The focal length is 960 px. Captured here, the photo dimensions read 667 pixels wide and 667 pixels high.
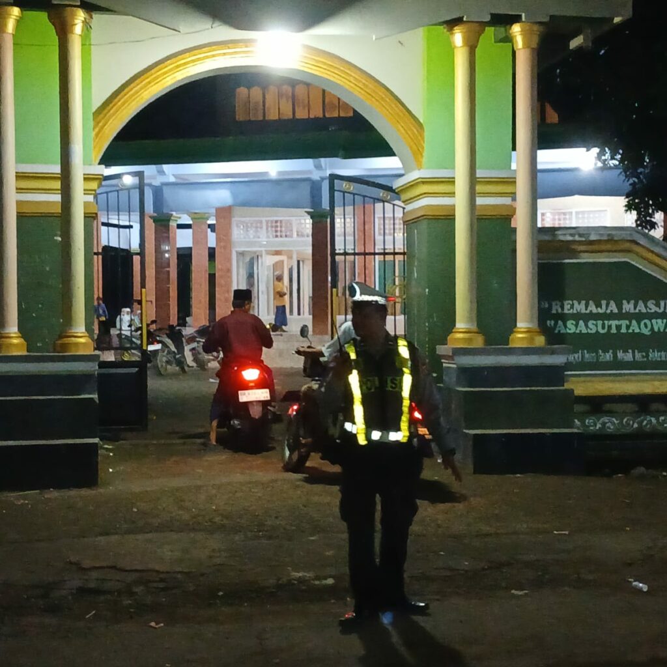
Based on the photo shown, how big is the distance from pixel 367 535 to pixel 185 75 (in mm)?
5604

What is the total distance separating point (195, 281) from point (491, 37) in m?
15.0

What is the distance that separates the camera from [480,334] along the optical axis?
8500 mm

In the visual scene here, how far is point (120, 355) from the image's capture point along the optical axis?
11.3m

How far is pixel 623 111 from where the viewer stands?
13344mm

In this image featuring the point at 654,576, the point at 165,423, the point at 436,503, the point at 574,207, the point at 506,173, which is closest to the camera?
the point at 654,576

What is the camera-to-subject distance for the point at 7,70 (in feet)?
25.1

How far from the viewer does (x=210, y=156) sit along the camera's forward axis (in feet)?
58.0

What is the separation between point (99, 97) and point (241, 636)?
565 cm

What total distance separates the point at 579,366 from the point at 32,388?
192 inches

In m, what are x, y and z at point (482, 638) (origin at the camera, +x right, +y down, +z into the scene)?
(0.68, 1.39, 4.39)

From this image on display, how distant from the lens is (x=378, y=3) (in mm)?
7836

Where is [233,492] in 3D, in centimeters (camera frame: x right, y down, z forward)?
(-76, 122, 738)

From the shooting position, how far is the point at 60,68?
7801 mm

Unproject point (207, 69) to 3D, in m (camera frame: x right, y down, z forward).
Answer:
(-1.15, -2.40, 8.78)

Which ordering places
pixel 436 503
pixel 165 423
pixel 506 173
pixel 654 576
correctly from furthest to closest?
pixel 165 423 > pixel 506 173 > pixel 436 503 > pixel 654 576

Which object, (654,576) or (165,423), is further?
(165,423)

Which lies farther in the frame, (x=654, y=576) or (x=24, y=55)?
(x=24, y=55)

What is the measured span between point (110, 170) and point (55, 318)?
10.6 m

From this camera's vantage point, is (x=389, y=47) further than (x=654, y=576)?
Yes

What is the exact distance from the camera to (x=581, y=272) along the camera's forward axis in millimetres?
8984

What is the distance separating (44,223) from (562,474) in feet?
16.1

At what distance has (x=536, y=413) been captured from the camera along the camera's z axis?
26.9 feet
